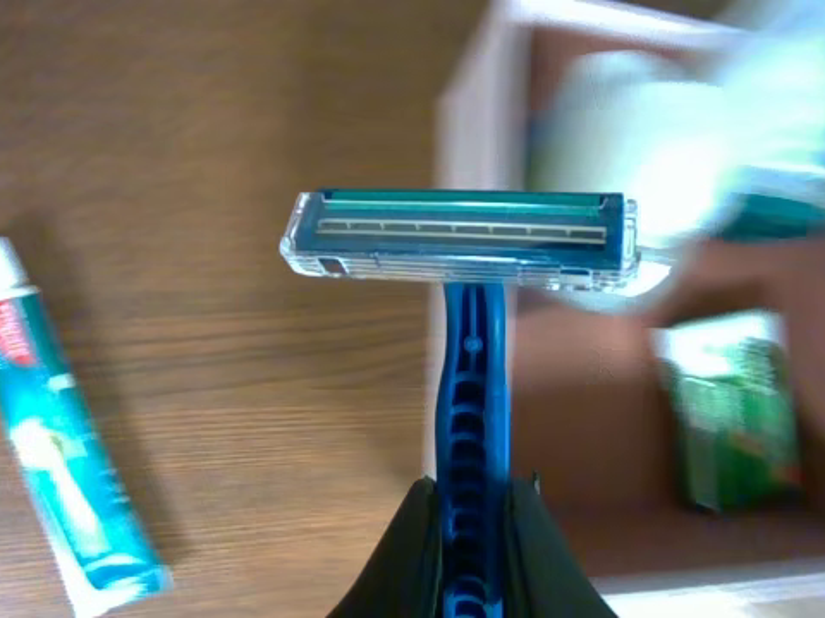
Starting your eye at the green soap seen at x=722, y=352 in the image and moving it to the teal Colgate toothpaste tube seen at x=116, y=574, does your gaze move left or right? left
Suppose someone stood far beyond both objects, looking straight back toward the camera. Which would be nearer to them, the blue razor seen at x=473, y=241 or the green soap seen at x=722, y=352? the green soap
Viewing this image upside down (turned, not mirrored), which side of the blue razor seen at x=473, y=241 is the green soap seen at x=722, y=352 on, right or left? left
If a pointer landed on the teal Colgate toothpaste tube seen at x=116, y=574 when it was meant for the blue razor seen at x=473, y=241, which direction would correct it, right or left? right
